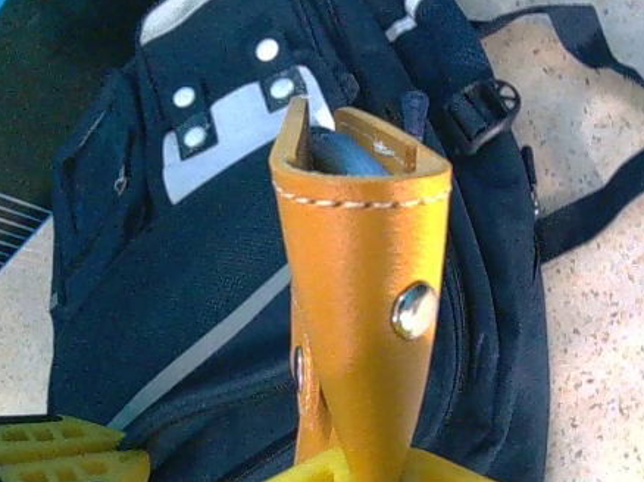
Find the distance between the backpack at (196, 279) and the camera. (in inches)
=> 11.3 inches
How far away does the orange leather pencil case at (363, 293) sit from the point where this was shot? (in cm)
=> 6.4 centimetres
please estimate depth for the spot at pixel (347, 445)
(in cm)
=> 7.3 centimetres
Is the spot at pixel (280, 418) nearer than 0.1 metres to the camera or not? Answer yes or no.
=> no
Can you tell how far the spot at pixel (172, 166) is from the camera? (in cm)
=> 34.7 centimetres
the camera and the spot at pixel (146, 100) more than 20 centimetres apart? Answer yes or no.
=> yes
